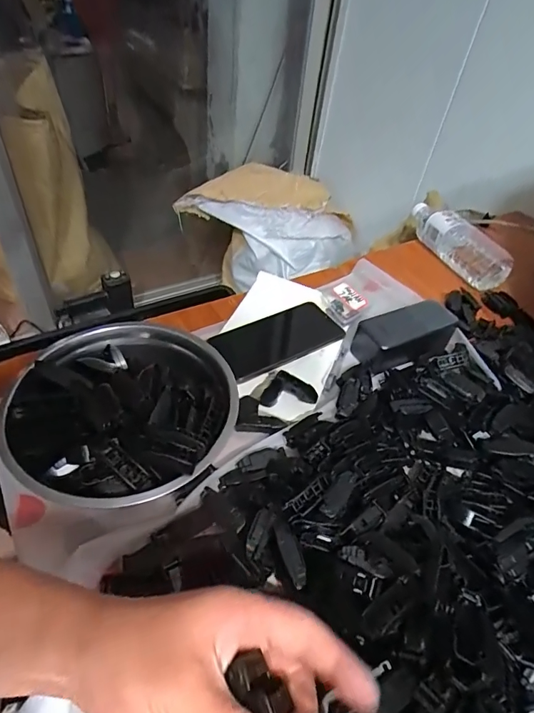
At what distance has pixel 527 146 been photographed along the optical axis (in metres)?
0.86

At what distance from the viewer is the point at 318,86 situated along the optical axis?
3.658 feet

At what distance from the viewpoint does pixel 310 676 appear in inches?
7.85

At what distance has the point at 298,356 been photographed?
0.52 metres

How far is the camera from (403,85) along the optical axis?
1.22m

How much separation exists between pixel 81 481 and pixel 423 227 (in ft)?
2.12

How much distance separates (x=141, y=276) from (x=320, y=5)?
989mm

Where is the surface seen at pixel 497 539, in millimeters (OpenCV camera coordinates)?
(189, 150, 351)

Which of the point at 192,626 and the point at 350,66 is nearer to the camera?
the point at 192,626

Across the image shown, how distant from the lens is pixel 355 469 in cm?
38.4

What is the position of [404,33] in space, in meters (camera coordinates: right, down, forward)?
(0.357, -0.838, 1.112)

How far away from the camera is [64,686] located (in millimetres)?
197

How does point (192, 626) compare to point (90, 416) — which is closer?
point (192, 626)

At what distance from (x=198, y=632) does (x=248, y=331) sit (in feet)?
1.25

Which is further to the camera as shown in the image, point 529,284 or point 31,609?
point 529,284

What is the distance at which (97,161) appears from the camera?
6.619ft

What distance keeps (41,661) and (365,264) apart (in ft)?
1.84

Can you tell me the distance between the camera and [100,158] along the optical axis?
77.26 inches

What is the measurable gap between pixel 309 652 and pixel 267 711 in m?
0.03

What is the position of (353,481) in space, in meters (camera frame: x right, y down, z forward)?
(0.076, 0.109, 0.374)

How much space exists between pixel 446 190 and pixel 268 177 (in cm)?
44.6

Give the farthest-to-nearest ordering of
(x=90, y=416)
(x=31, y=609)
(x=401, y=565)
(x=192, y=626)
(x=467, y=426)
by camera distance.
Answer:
1. (x=467, y=426)
2. (x=90, y=416)
3. (x=401, y=565)
4. (x=31, y=609)
5. (x=192, y=626)

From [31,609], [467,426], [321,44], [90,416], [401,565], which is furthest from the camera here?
[321,44]
